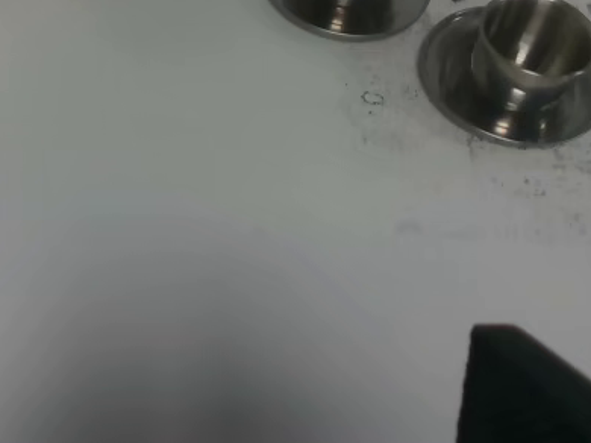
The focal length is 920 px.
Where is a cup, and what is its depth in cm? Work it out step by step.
Position in the image: (538, 43)
Edge pixels: (481, 87), (573, 7)
Apparent size = √((573 - 481)² + (87 - 7)²) = 122 px
True size ≈ 6.0 cm
Depth = focal length · true size / apparent size = 920 · 6.0 / 122 = 45.2 cm
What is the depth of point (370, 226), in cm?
42.2
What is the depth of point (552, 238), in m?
0.424
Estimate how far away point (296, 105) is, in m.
0.465
